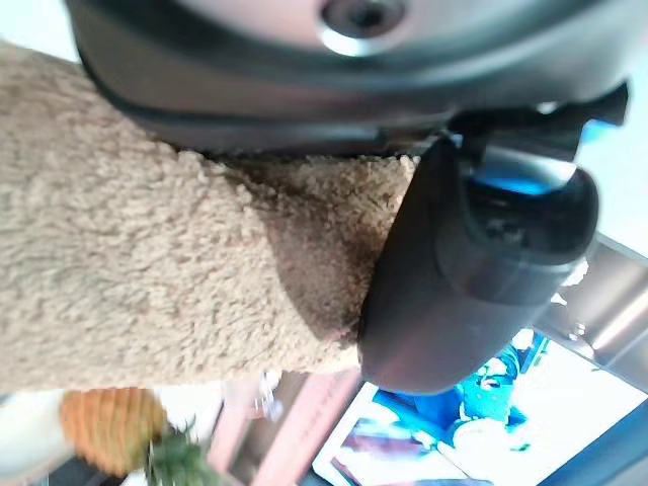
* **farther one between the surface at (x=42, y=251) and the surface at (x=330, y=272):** The surface at (x=330, y=272)
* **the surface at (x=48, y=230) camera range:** 72 millimetres
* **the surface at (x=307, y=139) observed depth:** 69 millimetres
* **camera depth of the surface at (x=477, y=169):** 60 millimetres
